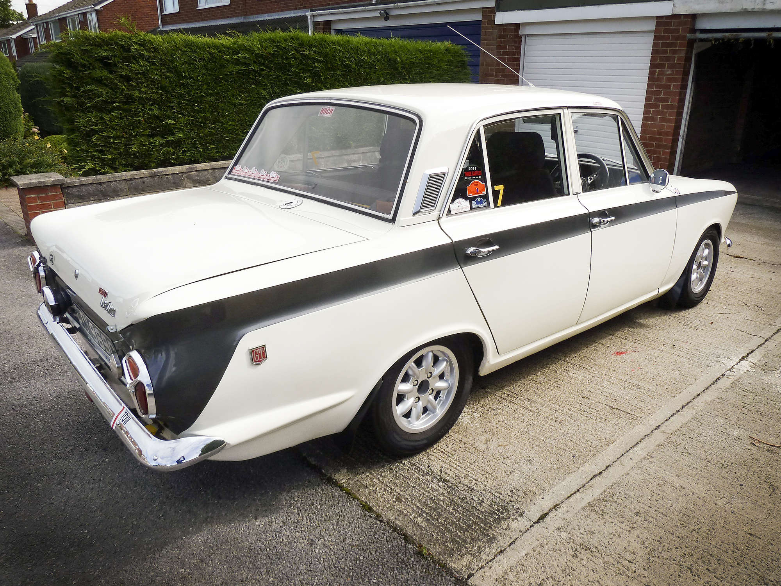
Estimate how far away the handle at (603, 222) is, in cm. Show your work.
Opposite edges: (590, 221), (615, 219)
True span ≈ 11.4 cm
Span in the image = √((615 - 590)² + (221 - 219)²) = 25 px
Focal length ≈ 560 px
Depth = focal length · true span / span in the image = 560 · 11.4 / 25 = 255.4 cm
